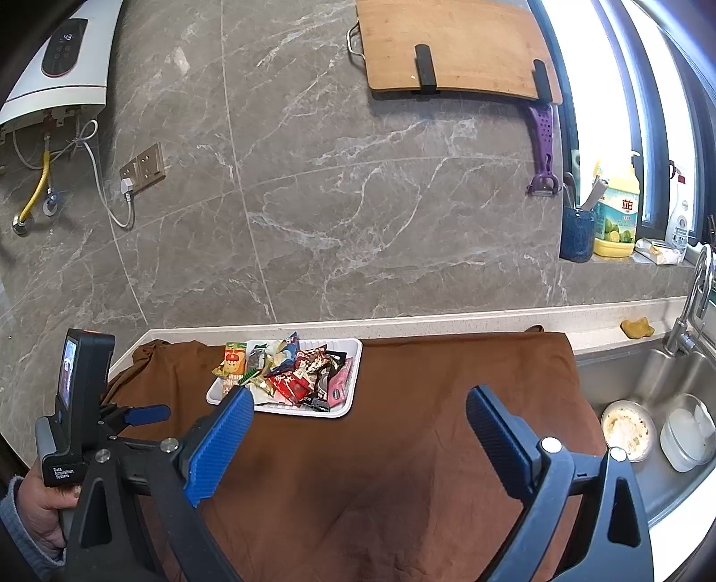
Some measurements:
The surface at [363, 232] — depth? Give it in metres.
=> 0.478 m
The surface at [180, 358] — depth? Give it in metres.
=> 0.599 m
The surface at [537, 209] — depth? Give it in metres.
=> 0.406 m
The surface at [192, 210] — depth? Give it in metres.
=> 0.485 m
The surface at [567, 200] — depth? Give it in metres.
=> 0.383 m
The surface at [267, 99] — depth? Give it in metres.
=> 0.369 m
